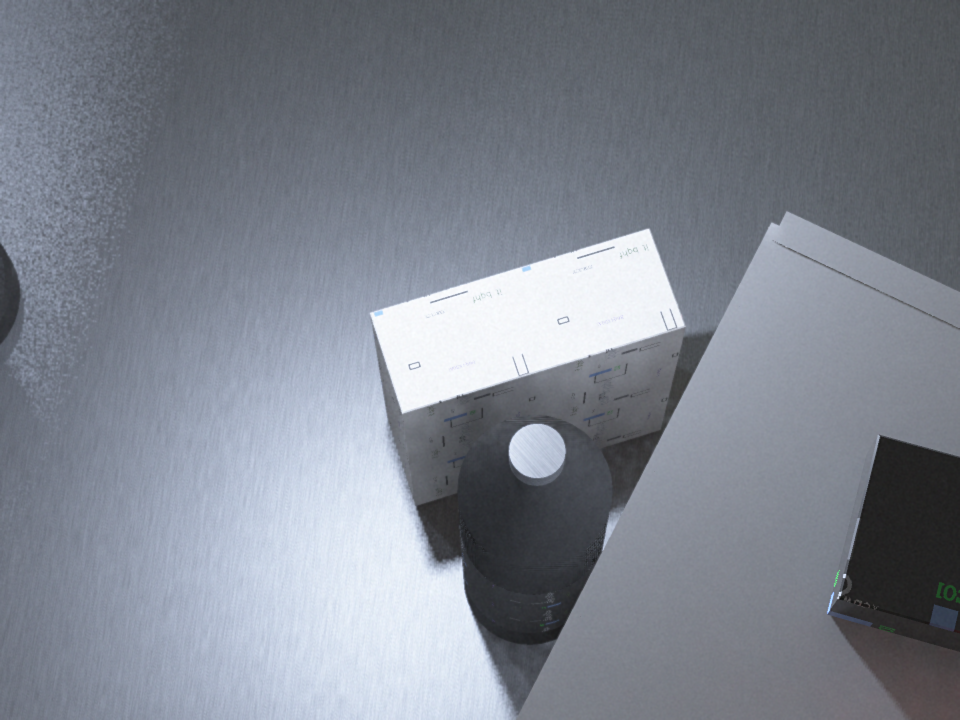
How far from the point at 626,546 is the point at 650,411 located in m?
0.59

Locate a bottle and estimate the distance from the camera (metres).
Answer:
[531,524], 1.214 metres

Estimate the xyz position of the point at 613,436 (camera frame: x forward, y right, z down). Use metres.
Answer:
(1.480, 0.090, 0.051)

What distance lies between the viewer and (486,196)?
1.56m

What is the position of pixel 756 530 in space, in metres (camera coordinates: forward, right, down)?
(0.867, 0.109, 0.067)

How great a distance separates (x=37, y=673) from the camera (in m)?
1.45

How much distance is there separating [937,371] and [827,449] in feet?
0.18

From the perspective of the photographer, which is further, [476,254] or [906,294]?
[476,254]

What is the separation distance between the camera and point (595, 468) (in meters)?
1.24

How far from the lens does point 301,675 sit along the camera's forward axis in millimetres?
1452

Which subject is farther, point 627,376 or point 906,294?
point 627,376

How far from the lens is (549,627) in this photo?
141.1 cm

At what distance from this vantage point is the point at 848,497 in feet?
2.86

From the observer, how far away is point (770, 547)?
0.86 meters

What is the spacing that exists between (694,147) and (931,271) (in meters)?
0.19

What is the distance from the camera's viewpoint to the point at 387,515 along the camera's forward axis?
1.49 metres

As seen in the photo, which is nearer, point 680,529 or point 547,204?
point 680,529

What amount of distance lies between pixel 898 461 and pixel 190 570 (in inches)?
28.72
